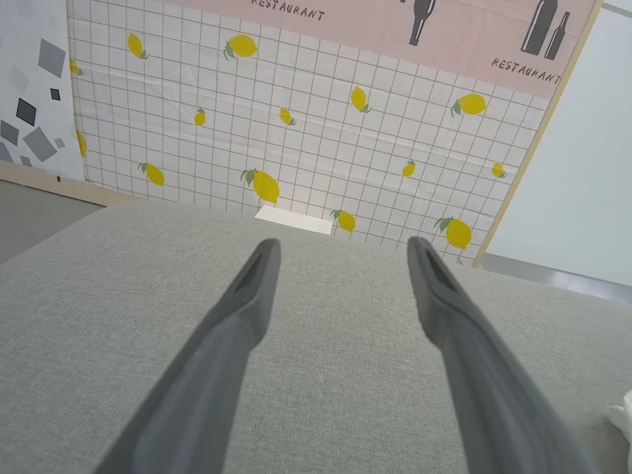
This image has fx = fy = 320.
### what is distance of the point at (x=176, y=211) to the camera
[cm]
43.6 cm

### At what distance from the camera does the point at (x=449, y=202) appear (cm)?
87.6 cm

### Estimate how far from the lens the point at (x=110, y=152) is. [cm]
94.3 cm

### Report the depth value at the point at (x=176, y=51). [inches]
31.1 in

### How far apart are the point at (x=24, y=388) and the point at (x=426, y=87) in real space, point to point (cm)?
84.1 cm

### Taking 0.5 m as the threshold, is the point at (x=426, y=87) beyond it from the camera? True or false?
true

